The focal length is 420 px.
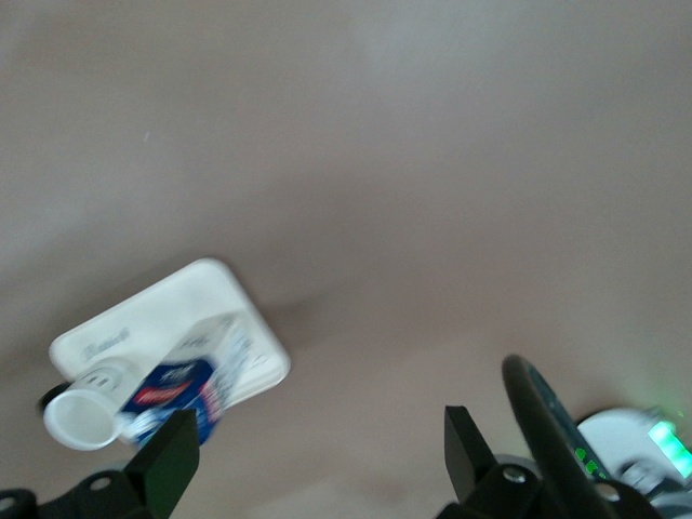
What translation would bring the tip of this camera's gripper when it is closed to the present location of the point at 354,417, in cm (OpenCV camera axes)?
(2.0, 19.2, 50.8)

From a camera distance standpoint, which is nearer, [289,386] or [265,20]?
[265,20]

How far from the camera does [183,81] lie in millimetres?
498

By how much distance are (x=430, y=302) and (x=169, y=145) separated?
40.6 cm

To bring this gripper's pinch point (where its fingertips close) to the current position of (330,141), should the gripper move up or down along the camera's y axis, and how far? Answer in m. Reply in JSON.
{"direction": "up", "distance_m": 0.210}

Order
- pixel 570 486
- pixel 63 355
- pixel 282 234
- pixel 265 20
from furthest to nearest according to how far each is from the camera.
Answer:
pixel 63 355 → pixel 282 234 → pixel 265 20 → pixel 570 486

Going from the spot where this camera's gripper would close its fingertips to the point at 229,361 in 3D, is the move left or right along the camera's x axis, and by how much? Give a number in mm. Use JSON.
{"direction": "left", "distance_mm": 144}

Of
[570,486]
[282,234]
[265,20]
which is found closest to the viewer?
[570,486]

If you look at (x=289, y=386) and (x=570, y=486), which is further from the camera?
(x=289, y=386)

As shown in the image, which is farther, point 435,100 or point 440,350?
point 440,350

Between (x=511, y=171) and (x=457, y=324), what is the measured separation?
228mm

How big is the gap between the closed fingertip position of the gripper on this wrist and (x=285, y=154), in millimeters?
418

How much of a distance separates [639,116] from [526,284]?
0.251 metres

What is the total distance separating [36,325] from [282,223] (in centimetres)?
40.1

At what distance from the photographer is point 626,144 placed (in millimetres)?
522

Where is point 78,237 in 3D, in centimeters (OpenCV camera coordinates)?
(-36.7, -3.2, 56.3)

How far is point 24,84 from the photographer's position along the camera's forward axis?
499mm

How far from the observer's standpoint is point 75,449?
2.255 ft

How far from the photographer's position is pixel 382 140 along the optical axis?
0.522 metres

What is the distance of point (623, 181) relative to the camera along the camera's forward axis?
0.538 m

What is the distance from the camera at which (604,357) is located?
2.072 feet

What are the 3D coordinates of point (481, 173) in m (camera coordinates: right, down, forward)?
(0.171, -0.112, 0.535)

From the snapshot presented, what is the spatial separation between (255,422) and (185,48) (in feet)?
1.790

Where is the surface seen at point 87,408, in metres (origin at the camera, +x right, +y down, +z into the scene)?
(-0.349, 0.196, 0.553)

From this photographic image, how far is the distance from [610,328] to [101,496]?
68.3cm

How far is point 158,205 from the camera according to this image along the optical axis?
1.803 feet

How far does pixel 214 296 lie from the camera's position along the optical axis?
58.7cm
